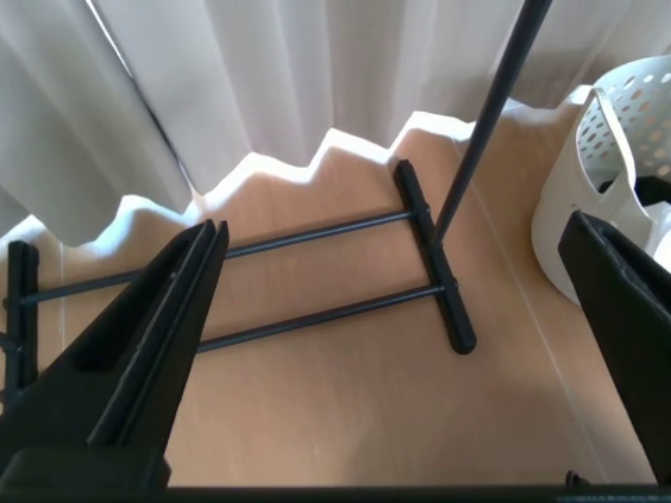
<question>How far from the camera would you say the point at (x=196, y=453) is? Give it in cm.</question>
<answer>76.0 centimeters</answer>
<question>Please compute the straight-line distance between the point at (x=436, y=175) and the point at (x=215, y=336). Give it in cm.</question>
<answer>55.9 centimeters</answer>
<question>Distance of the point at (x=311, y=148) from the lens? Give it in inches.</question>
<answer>37.1 inches</answer>
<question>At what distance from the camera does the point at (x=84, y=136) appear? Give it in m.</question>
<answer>0.779 meters</answer>
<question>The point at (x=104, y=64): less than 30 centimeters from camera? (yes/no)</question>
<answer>no</answer>
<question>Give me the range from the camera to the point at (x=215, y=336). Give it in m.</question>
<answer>0.847 meters</answer>
